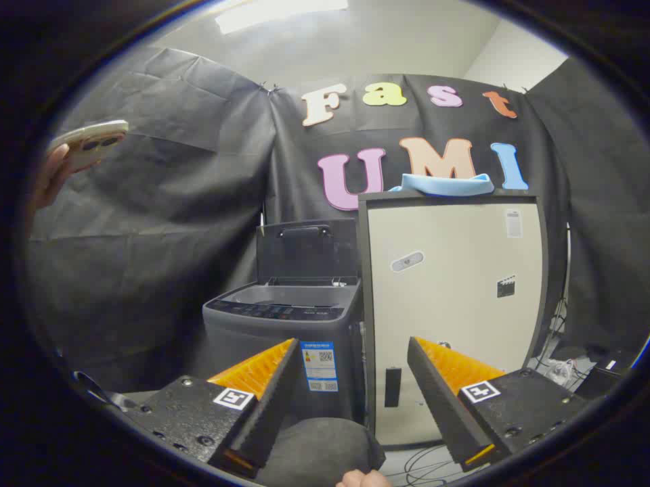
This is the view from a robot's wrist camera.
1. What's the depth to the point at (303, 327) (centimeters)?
about 36.5 cm
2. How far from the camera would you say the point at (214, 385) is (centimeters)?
about 6.9 cm
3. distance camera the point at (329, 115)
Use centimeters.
about 91.6 cm
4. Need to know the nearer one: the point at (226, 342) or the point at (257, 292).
the point at (226, 342)
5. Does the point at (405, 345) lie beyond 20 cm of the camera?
yes
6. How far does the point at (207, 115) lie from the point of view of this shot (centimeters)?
about 65.1 cm
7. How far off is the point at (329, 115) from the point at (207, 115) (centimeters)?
about 57.6 cm
